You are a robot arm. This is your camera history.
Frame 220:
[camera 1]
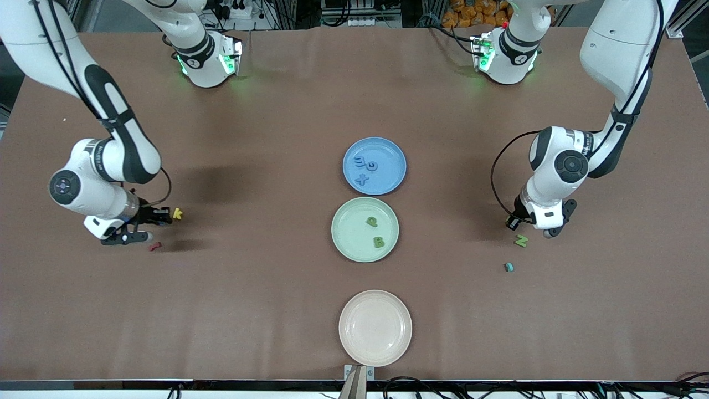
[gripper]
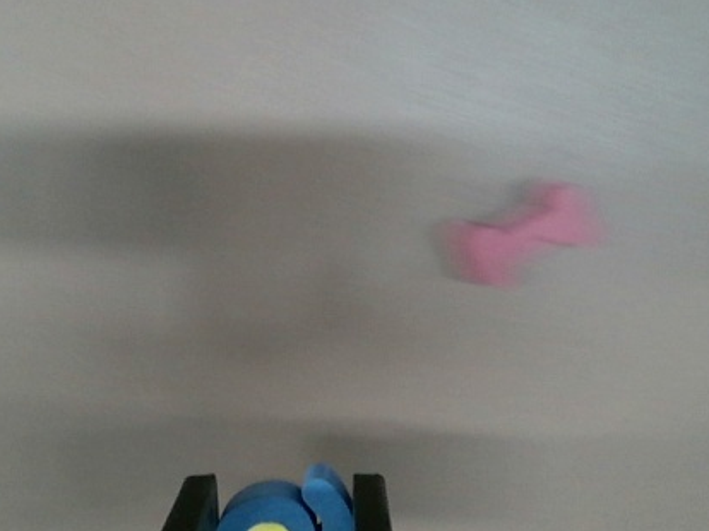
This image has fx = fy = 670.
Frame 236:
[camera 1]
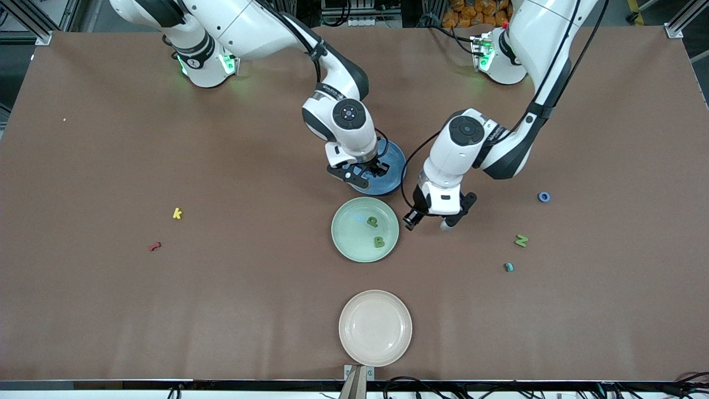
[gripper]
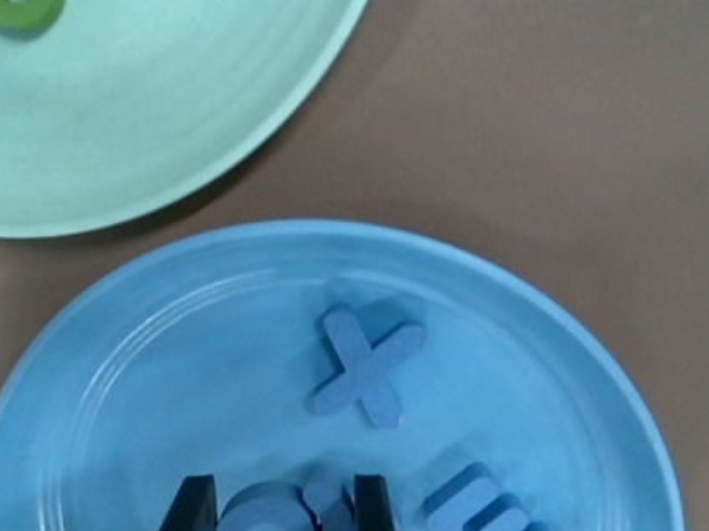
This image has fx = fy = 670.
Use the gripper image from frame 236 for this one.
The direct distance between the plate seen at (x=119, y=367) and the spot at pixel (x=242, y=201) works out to 57 mm.
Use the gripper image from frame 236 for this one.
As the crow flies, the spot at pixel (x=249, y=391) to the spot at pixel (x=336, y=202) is 58 mm.
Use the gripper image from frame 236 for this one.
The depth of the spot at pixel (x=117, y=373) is 178 mm.
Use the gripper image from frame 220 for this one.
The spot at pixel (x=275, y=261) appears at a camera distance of 164 mm.
